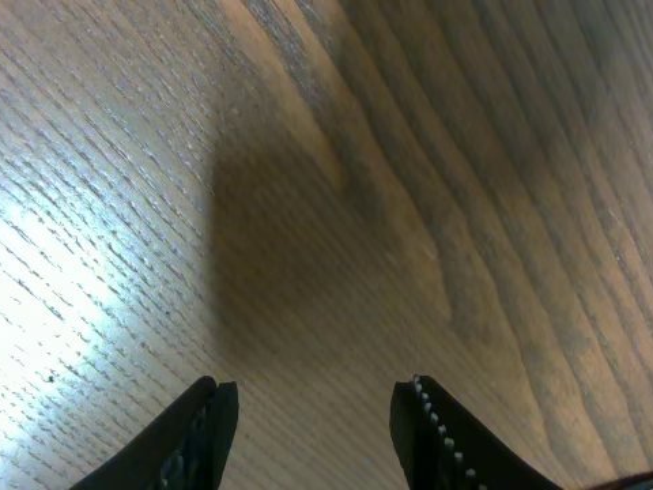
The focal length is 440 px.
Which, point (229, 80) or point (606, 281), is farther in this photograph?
point (606, 281)

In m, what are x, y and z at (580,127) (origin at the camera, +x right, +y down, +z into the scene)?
(0.082, -0.038, 0.144)

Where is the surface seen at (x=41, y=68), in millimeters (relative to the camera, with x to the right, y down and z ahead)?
(-68, -42, 103)

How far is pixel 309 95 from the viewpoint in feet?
0.393

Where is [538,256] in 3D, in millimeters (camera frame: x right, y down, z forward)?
(72, 4, 152)

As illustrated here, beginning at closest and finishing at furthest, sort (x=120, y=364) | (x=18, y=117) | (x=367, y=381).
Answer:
(x=18, y=117)
(x=120, y=364)
(x=367, y=381)

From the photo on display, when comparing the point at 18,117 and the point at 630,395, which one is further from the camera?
the point at 630,395

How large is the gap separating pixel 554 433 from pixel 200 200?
0.162 metres

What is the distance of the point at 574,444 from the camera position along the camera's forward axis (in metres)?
0.181

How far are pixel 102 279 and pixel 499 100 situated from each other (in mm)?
126

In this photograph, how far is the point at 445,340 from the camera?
0.152 metres

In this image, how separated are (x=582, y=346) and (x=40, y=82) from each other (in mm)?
194

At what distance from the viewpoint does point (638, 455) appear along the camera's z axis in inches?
7.59

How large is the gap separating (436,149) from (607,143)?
0.063 metres

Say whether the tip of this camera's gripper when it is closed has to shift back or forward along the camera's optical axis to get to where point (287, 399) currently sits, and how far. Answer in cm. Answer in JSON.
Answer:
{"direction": "forward", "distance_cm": 4.7}

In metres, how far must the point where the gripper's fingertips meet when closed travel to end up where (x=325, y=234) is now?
0.052

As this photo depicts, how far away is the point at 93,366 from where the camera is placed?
0.124 metres

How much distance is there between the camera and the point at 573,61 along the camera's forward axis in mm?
137

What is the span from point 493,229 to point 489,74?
0.048 metres

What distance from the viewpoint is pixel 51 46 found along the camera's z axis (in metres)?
0.102

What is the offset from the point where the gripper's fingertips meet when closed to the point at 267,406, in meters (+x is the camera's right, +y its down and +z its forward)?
(-0.016, 0.018, 0.046)

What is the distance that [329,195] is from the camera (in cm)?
12.8

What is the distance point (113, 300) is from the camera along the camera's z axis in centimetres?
12.1

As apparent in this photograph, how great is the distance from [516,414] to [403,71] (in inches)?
5.19

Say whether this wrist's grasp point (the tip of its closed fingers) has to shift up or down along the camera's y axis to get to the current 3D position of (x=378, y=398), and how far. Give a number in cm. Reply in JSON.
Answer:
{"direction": "down", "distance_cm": 1.8}

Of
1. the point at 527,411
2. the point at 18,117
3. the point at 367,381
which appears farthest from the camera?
the point at 527,411

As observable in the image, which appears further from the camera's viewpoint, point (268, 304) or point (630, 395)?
point (630, 395)
